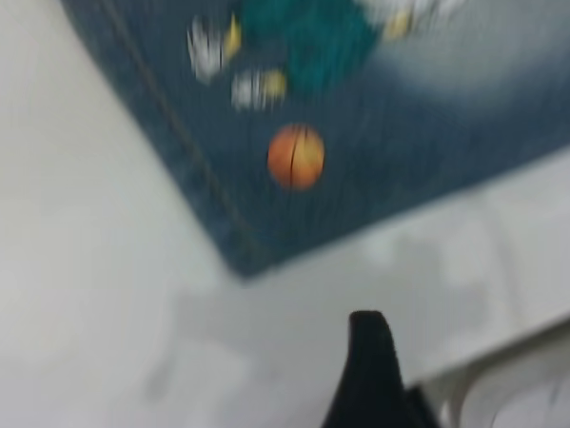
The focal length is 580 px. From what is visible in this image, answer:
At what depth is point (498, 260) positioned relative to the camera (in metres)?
0.277

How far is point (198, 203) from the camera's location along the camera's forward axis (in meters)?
0.292

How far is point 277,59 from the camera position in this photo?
0.934 feet

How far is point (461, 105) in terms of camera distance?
274mm

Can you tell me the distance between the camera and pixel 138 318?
0.988 feet

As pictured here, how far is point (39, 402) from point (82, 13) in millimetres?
203

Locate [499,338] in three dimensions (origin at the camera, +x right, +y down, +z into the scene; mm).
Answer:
(102, 60, 279)

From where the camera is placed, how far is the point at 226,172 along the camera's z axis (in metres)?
0.289

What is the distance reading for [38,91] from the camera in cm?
30.5

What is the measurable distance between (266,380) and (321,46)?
0.167 m

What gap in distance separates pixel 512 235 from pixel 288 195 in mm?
107

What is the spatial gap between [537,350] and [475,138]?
0.353 ft

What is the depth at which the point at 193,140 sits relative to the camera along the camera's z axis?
0.290 m

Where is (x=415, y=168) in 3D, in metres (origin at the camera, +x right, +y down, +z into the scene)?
(0.062, -0.022, 0.277)

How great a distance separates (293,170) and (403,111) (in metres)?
0.059

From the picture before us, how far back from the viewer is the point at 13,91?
0.306 meters

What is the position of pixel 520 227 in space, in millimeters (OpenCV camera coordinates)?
(111, 7, 275)

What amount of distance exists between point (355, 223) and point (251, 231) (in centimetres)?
5.1
